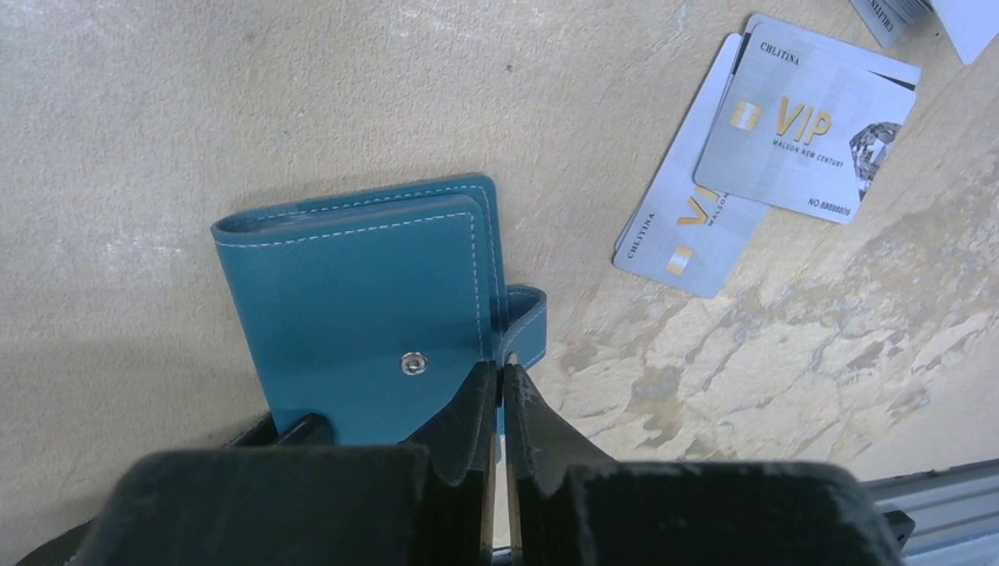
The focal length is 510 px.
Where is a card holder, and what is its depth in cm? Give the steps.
Pixel: (379, 305)
Edges: (250, 349), (502, 266)
Apparent size = √((502 − 250)² + (349 − 266)²) = 265 px
Actual size ≈ 8.0 cm
Distance from the camera = focal length × actual size / apparent size = 510 × 8.0 / 265 = 15.4 cm
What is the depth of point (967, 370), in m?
0.30
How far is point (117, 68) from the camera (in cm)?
12.1
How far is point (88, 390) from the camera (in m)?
0.15
